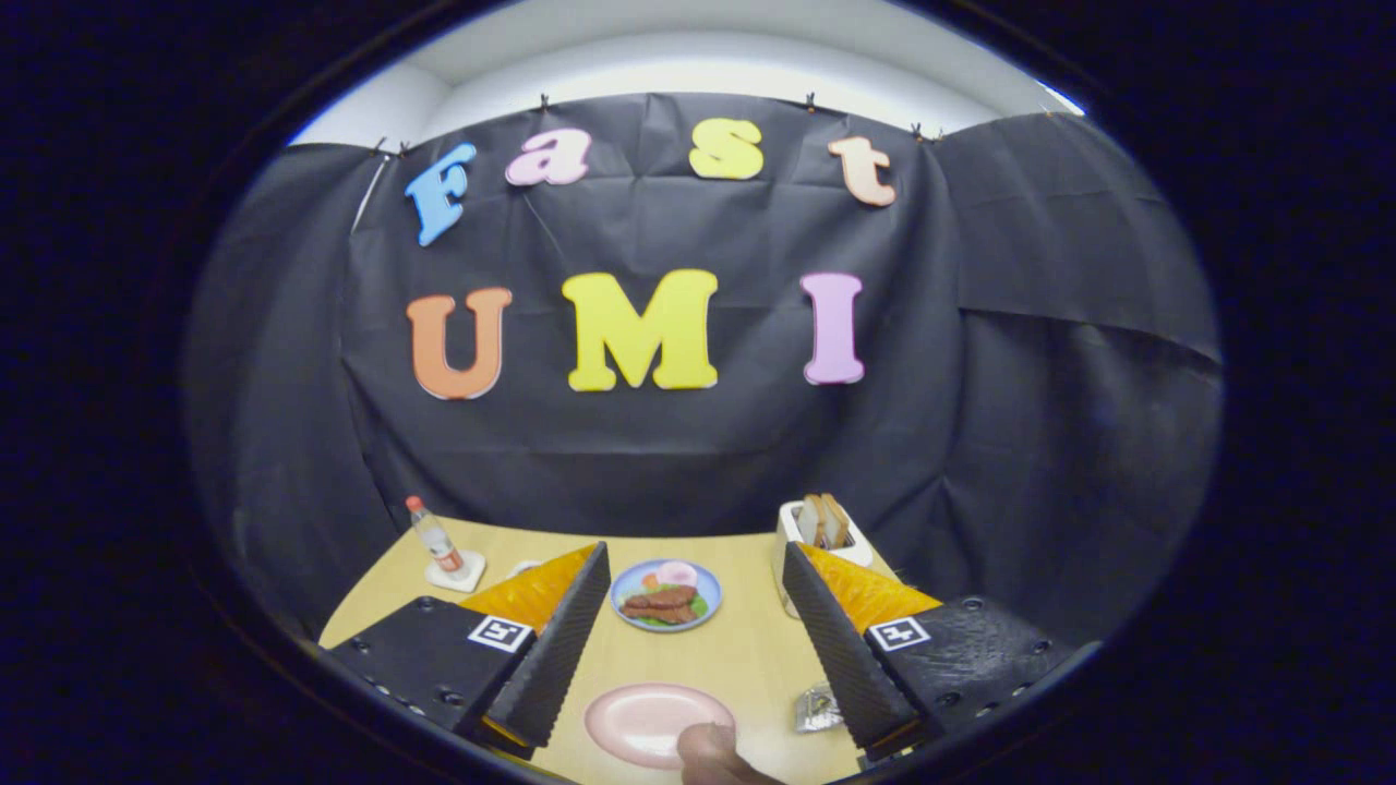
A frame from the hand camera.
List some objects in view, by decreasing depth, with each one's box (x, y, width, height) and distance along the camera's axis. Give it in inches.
1. purple letter I: [801, 273, 63, 112], 31.3 in
2. yellow letter M: [562, 269, 156, 122], 30.2 in
3. orange letter U: [407, 288, 105, 111], 25.9 in
4. blue plate: [611, 559, 112, 73], 22.0 in
5. bread slice: [796, 494, 26, 52], 21.7 in
6. cooked meat: [624, 585, 72, 24], 20.2 in
7. plastic bottle with red cap: [406, 496, 59, 81], 17.2 in

